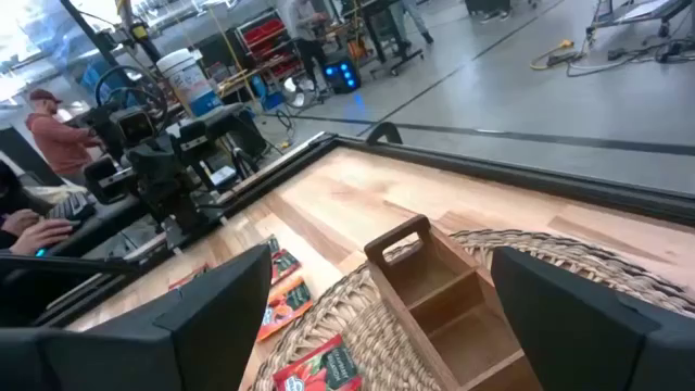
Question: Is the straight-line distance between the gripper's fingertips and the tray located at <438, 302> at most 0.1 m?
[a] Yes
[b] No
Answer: b

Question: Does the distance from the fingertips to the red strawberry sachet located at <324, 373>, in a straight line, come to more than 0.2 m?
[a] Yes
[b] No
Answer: a

